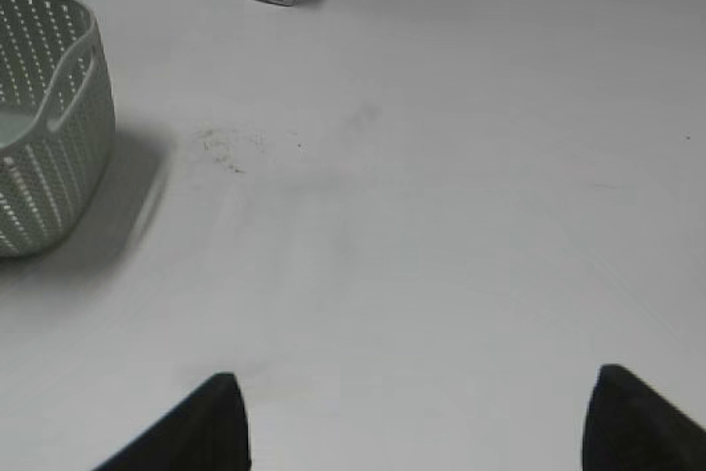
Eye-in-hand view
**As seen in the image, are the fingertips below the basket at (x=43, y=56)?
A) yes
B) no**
A

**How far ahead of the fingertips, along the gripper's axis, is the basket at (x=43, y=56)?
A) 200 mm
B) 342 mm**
B

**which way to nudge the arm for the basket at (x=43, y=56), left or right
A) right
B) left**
B

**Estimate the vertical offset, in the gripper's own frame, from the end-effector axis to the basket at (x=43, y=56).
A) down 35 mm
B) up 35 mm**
B

